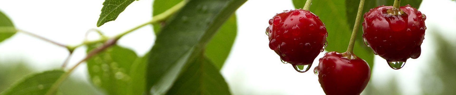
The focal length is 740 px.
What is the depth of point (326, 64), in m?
0.223
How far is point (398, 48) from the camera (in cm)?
21.4
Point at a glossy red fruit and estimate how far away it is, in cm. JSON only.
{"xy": [394, 34], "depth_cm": 21.4}
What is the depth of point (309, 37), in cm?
21.4
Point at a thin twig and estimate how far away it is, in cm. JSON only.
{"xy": [42, 38], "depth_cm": 32.4}
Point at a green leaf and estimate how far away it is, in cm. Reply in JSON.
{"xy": [222, 43], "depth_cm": 32.7}
